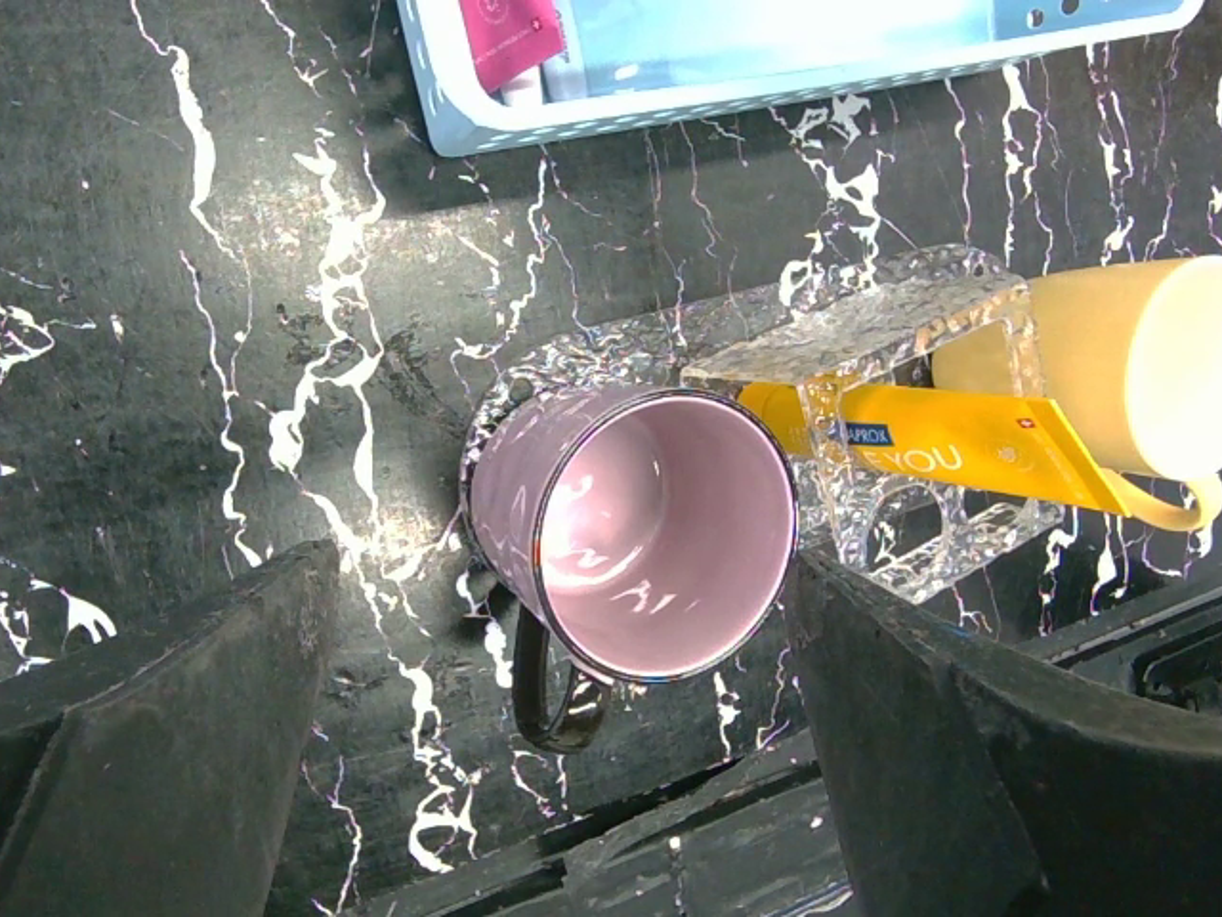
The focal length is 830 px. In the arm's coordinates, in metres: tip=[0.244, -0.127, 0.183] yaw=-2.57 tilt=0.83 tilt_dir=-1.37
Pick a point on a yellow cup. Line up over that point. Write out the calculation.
Yellow cup: at (1156, 333)
Going straight down, the gripper lands at: (394, 465)
Gap right in the image ≈ 0.242 m
Gap up in the image ≈ 0.048 m
Image right, in the arm's axes = (cos(yaw), sin(yaw)) = (cos(-2.57), sin(-2.57)) = (-0.841, -0.541)
Image up, in the arm's axes = (-sin(yaw), cos(yaw)) = (0.541, -0.841)
Move = gap right * image right + gap up * image up = 0.242 * (-0.841, -0.541) + 0.048 * (0.541, -0.841) = (-0.178, -0.171) m
New position = tip + move = (0.244, -0.127) + (-0.178, -0.171) = (0.066, -0.298) m
Distance to move = sqrt((-0.178)^2 + (-0.171)^2) = 0.247 m
Already lined up (within 0.02 m)? 0.247 >= 0.02, so no
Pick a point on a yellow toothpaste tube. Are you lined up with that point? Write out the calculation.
Yellow toothpaste tube: at (993, 444)
Going straight down, the gripper lands at: (394, 465)
Gap right in the image ≈ 0.146 m
Gap up in the image ≈ 0.014 m
Image right, in the arm's axes = (cos(yaw), sin(yaw)) = (cos(-2.57), sin(-2.57)) = (-0.841, -0.541)
Image up, in the arm's axes = (-sin(yaw), cos(yaw)) = (0.541, -0.841)
Move = gap right * image right + gap up * image up = 0.146 * (-0.841, -0.541) + 0.014 * (0.541, -0.841) = (-0.115, -0.091) m
New position = tip + move = (0.244, -0.127) + (-0.115, -0.091) = (0.129, -0.218) m
Distance to move = sqrt((-0.115)^2 + (-0.091)^2) = 0.147 m
Lined up (within 0.02 m)? 0.147 >= 0.02, so no
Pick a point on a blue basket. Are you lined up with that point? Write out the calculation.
Blue basket: at (476, 125)
Going straight down, the gripper lands at: (394, 465)
Gap right in the image ≈ 0.009 m
Gap up in the image ≈ 0.100 m
Image right, in the arm's axes = (cos(yaw), sin(yaw)) = (cos(-2.57), sin(-2.57)) = (-0.841, -0.541)
Image up, in the arm's axes = (-sin(yaw), cos(yaw)) = (0.541, -0.841)
Move = gap right * image right + gap up * image up = 0.009 * (-0.841, -0.541) + 0.100 * (0.541, -0.841) = (0.047, -0.089) m
New position = tip + move = (0.244, -0.127) + (0.047, -0.089) = (0.291, -0.216) m
Distance to move = sqrt(0.047^2 + (-0.089)^2) = 0.101 m
Lined up (within 0.02 m)? 0.101 >= 0.02, so no
